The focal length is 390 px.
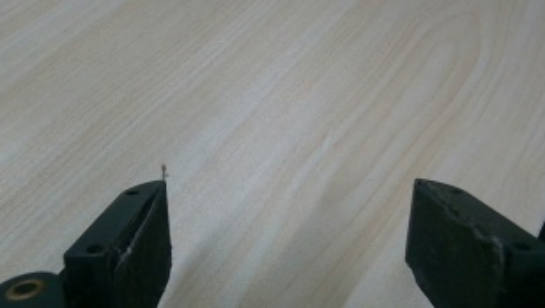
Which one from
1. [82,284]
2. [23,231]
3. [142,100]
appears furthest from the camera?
[142,100]

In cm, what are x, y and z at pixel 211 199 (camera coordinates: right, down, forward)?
(-2.1, 1.6, 13.1)

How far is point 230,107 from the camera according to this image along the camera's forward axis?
151 mm

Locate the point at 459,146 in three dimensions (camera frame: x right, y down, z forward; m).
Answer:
(0.072, -0.003, 0.151)

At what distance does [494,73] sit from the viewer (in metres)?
0.17

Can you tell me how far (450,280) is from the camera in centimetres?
8.1

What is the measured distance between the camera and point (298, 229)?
12.9cm

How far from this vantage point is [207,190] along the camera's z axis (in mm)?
133

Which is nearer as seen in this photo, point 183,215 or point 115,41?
point 183,215

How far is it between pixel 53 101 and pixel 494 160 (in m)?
0.17

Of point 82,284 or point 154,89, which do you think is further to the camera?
point 154,89

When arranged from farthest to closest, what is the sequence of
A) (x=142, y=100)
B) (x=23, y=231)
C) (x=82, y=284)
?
(x=142, y=100), (x=23, y=231), (x=82, y=284)

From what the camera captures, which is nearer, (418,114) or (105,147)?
(105,147)

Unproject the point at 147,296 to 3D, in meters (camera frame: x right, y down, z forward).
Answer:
(-0.026, 0.029, 0.076)

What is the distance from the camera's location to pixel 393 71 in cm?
16.7

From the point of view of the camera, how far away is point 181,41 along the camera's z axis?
16.5cm

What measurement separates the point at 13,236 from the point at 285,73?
0.12 metres

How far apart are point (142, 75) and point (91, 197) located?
54 millimetres

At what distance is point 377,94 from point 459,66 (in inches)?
1.66

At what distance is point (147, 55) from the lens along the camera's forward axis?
0.16 m

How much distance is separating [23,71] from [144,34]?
5.0 cm

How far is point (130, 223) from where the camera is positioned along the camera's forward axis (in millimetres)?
71

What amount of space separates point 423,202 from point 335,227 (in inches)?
1.73
